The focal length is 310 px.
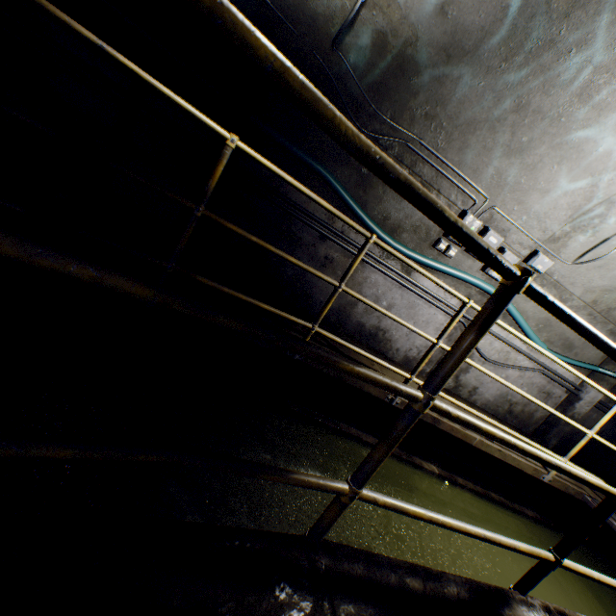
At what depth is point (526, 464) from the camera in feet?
12.6

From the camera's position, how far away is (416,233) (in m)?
4.15

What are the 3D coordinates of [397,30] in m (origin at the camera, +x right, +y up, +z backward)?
(0.83, 2.60, -2.88)

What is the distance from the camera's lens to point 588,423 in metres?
5.60

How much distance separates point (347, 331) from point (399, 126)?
8.70 ft

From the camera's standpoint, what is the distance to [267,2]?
2.66 m

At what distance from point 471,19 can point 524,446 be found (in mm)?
3549

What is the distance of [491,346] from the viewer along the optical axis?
4.88m

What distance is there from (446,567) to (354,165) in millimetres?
4315

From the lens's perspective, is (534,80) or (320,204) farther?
(534,80)

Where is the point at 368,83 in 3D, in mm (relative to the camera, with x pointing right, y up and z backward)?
(624, 2333, -3197)

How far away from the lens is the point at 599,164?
3432 mm

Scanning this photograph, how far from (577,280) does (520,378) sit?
1.75 metres

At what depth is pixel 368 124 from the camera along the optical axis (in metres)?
3.46

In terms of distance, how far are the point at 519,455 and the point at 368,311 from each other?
2.65 metres

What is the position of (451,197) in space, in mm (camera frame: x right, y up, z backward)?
(1851, 1418, -3963)

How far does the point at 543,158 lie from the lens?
3.54 m

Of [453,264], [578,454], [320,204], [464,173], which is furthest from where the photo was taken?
[578,454]

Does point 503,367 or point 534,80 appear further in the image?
point 503,367

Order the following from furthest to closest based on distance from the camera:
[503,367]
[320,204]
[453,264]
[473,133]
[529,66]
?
1. [503,367]
2. [453,264]
3. [473,133]
4. [529,66]
5. [320,204]

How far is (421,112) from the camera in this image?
134 inches

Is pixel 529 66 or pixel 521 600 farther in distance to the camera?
pixel 529 66

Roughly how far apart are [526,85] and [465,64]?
0.65 meters
